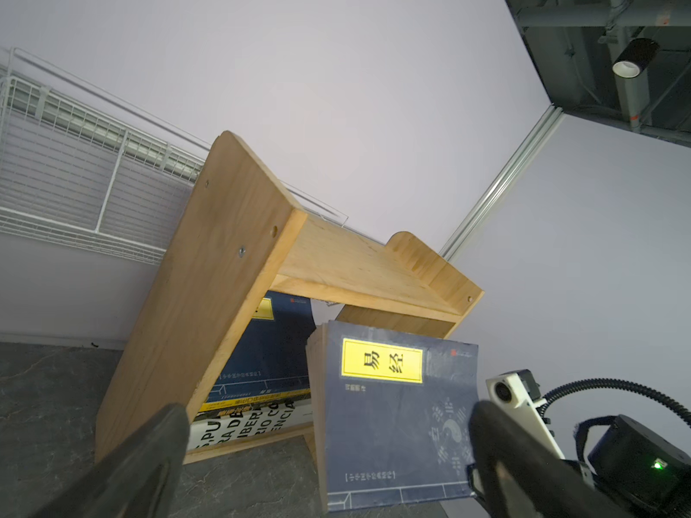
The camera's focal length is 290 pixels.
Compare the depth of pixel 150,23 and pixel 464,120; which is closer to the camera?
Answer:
pixel 150,23
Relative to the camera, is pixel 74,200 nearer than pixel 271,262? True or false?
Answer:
false
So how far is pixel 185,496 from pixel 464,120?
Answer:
about 899 millimetres
